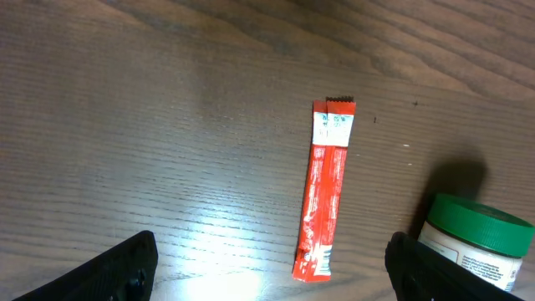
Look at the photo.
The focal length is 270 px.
If the gripper had to move its fingertip point to the red snack packet, what x, y, z displacement in centimetres along the camera axes (x right, y forward, z up) would that be? Answer: (5.1, 11.8, 6.4)
